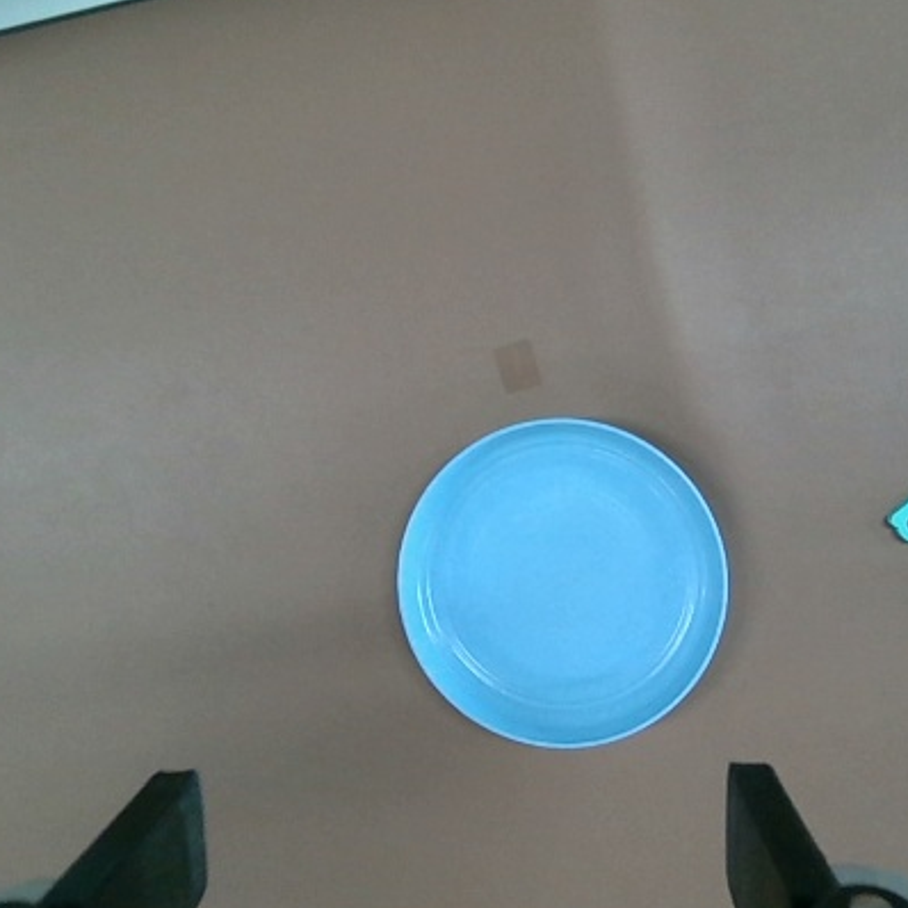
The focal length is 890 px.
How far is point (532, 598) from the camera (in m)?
0.549
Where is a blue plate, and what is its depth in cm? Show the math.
Position in the image: (560, 576)
Edge pixels: (398, 584), (726, 584)
Size in pixels = 726 - 398 = 328 px
Physical size ≈ 19.7 cm
Depth = focal length × physical size / size in pixels = 890 × 19.7 / 328 = 53.5 cm
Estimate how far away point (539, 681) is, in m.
0.548
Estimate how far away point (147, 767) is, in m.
0.579
